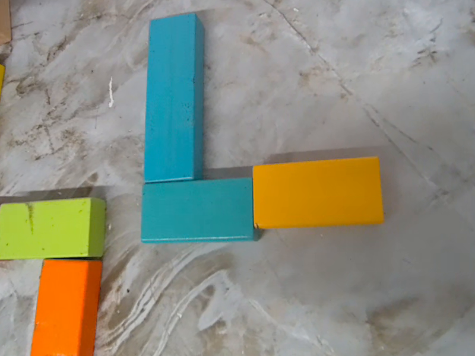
Find the real distance, not the image one, between the long teal block located at (174,97) and the short orange-yellow block located at (317,193). (Unit: centimeters) Number only.
Answer:
9.1
How big is the short teal block located at (196,211) along its longest side? (Unit: centimeters) Number only.
Answer:
5.9
